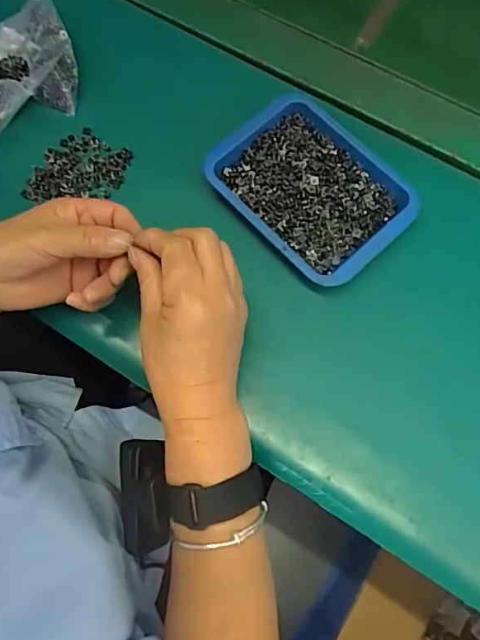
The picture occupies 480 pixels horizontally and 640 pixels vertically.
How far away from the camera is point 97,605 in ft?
0.930

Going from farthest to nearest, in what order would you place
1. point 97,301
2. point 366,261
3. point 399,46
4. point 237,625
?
point 399,46 → point 366,261 → point 97,301 → point 237,625

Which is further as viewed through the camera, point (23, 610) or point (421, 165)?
point (421, 165)

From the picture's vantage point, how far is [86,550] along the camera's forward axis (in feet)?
1.000

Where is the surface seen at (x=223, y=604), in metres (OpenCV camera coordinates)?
(-0.010, 0.165, 0.301)

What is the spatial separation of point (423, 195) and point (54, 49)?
0.349m

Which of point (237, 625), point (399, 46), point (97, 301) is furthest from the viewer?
point (399, 46)

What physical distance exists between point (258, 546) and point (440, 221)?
0.285 m

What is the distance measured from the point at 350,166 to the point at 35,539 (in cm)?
35.5

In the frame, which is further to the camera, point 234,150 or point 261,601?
point 234,150

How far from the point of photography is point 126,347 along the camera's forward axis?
409 millimetres

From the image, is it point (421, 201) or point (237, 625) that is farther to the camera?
point (421, 201)

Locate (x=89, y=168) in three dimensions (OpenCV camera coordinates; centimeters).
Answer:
(-13.3, -13.3, 44.0)

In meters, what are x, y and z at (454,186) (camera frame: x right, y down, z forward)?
(0.181, -0.114, 0.432)

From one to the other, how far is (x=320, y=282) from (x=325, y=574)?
84.7 cm

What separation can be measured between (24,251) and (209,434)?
0.559 feet

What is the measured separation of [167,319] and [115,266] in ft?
0.248

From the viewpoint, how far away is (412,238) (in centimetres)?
41.0

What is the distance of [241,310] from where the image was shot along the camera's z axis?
32.5cm

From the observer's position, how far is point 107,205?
1.169ft

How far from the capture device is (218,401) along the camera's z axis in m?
0.315

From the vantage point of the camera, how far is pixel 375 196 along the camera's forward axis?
42.4 centimetres

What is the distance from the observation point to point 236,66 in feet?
1.579
